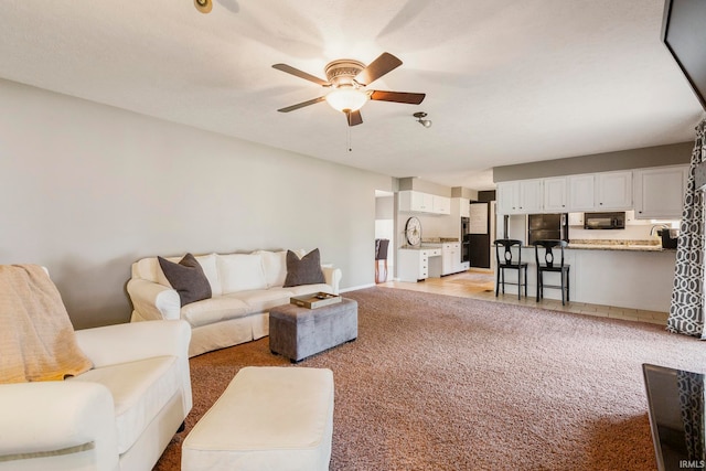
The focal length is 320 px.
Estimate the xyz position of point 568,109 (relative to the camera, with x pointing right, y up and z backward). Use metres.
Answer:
(2.22, 1.29, -3.24)

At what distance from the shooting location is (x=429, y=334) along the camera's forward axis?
3646mm

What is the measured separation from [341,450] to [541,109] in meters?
3.52

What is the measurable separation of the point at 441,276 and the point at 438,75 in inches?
247

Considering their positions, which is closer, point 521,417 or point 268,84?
point 521,417

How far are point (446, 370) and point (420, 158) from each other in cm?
365

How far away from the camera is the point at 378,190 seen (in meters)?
6.93

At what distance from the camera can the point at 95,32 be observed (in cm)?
203

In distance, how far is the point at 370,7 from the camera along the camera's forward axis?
179cm

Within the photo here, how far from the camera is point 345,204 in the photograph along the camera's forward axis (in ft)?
19.7

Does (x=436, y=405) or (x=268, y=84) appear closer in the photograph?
(x=436, y=405)

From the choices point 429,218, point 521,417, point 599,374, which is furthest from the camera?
point 429,218

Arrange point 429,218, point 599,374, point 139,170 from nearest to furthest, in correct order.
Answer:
point 599,374, point 139,170, point 429,218

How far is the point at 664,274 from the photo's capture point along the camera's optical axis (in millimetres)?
4648

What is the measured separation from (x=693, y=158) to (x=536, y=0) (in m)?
3.68

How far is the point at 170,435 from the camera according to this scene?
1.67 meters

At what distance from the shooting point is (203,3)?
1714 millimetres

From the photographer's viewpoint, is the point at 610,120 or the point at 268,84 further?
the point at 610,120

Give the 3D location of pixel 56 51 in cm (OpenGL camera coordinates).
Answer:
(-211, 132, -225)

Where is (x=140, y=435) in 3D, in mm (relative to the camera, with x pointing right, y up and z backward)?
(-928, -872, -1377)

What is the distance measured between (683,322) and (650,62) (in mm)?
3187

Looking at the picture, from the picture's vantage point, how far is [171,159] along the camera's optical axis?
145 inches

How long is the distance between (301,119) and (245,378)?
2817mm
